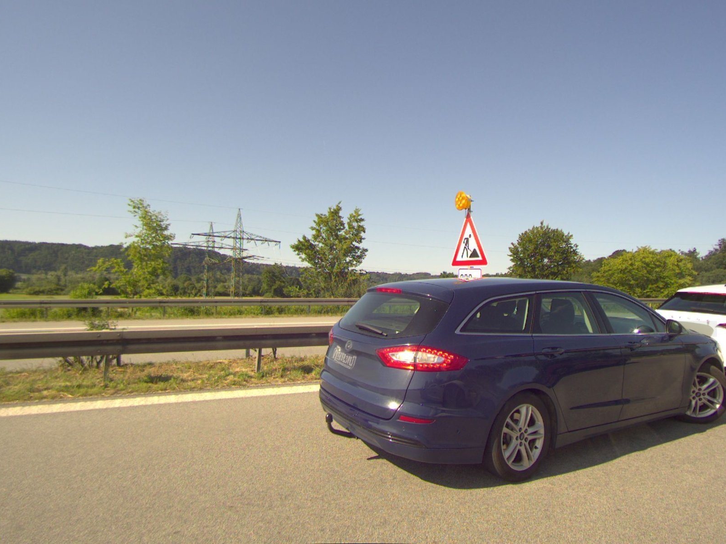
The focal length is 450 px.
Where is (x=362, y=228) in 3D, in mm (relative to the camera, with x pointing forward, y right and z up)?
(28309, -16, 2666)

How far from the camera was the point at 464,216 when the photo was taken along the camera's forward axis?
888cm

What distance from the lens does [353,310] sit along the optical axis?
4122mm

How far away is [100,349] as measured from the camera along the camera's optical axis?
220 inches

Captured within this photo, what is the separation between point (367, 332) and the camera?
4007 mm

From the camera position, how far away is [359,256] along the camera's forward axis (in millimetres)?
27112

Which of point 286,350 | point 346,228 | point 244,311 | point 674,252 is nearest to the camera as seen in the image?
point 286,350

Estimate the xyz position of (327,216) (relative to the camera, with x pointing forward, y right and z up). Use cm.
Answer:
(2723, -215, 324)

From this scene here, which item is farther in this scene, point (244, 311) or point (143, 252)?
point (143, 252)

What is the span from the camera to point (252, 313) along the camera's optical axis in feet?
61.9

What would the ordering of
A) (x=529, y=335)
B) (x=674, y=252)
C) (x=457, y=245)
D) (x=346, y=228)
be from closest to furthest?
(x=529, y=335) → (x=457, y=245) → (x=346, y=228) → (x=674, y=252)

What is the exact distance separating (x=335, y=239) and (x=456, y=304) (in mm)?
22480

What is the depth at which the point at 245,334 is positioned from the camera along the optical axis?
6347mm

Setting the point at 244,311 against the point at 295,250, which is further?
the point at 295,250

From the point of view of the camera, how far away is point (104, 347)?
5.58 metres

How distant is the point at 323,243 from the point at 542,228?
20928 mm

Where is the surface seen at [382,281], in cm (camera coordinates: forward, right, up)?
(383, 17, -8)

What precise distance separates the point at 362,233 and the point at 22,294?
17.0 meters

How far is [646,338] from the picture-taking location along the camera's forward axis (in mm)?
4207

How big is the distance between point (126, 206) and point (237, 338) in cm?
1930

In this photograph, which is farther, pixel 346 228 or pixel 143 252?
pixel 346 228

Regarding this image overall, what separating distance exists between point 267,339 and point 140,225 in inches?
721

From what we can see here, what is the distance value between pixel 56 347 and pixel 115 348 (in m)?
0.63
